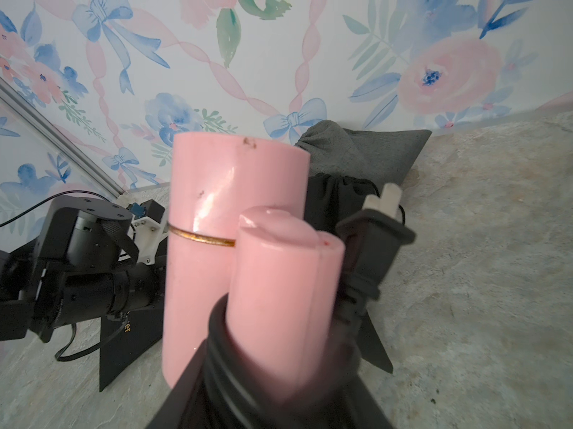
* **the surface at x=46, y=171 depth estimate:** 68.3 centimeters
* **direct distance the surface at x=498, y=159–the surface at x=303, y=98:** 35.1 centimeters
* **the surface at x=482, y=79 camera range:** 39.8 centimeters
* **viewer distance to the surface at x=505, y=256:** 33.8 centimeters
